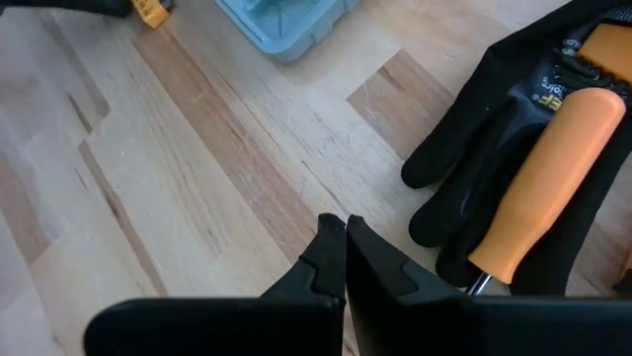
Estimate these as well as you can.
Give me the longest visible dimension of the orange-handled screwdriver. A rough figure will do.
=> 9 cm
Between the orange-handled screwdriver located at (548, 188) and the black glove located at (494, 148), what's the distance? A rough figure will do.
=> 3 cm
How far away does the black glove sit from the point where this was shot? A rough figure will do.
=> 15 cm
